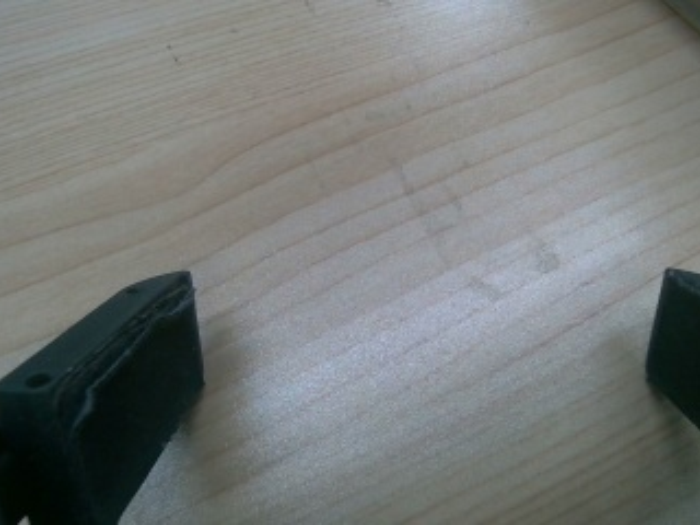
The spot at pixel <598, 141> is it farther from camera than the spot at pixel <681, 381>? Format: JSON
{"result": true}
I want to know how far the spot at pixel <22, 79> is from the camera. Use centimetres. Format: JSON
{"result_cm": 13.9}
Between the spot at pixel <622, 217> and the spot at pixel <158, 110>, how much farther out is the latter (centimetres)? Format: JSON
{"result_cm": 2.1}
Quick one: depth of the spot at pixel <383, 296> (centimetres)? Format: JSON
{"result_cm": 10.6}
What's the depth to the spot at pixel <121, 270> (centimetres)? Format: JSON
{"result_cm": 11.3}
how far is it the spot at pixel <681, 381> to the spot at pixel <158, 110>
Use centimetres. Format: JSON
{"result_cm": 13.6}
